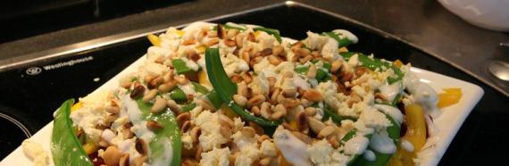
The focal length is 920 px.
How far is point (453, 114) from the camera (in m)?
0.70
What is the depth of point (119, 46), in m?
0.91
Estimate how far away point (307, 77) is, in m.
0.69
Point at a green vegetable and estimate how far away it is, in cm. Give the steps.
Pixel: (229, 87)
Opposite edges: (205, 51), (265, 126)
Apparent span = √((265 - 205)² + (126 - 51)²) = 96 px
Actual span ≈ 7.0 cm
Depth = focal length × actual span / apparent span = 920 × 7.0 / 96 = 67.1 cm
